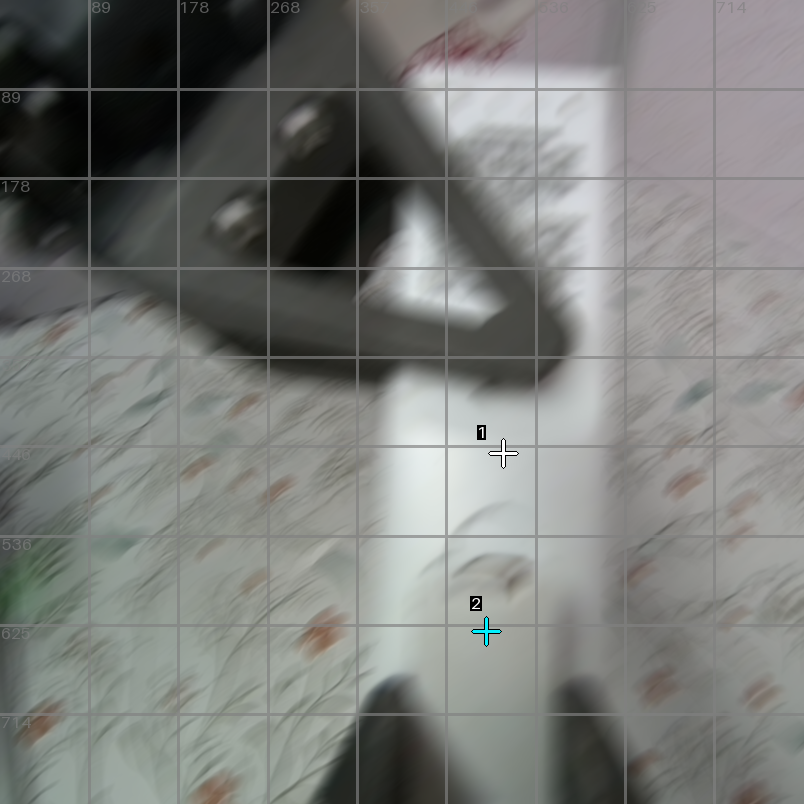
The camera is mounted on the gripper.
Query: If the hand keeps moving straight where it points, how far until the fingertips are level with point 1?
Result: 31 mm forward.
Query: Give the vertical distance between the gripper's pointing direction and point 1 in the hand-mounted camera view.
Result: About 30 mm up.
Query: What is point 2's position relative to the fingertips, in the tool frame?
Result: It's 1 mm to the right, 19 mm up and 0 mm back.
